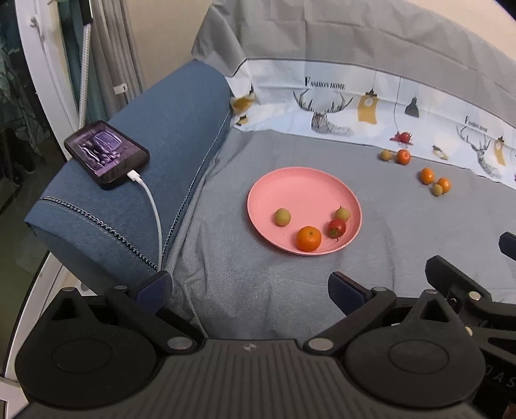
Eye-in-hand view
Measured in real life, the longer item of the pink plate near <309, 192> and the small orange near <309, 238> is the pink plate.
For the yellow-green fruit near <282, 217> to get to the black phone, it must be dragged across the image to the left.
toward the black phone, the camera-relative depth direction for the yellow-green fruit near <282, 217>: closer
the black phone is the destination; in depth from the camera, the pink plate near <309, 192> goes closer
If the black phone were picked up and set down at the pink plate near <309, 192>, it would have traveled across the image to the right.
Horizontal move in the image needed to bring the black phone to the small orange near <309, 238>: right.
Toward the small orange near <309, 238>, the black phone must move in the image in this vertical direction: down.
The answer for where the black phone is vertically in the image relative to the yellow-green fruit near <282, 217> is up.
